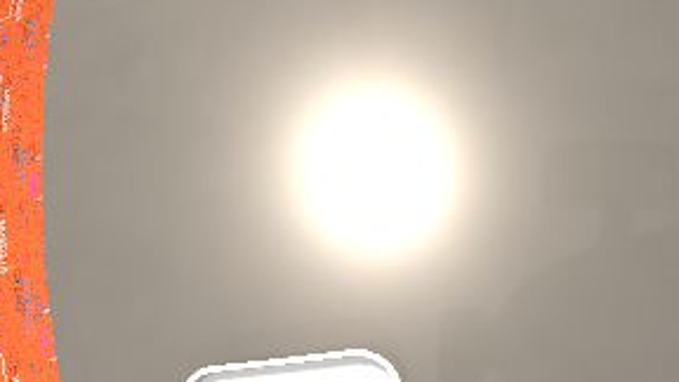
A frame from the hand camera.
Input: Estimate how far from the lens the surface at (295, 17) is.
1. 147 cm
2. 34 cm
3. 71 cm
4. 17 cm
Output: 2
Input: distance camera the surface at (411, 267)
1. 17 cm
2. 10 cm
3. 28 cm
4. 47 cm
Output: 3
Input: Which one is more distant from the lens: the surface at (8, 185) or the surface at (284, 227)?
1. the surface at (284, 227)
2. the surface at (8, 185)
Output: 2
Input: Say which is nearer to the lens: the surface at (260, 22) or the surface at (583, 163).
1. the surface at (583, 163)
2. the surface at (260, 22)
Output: 1
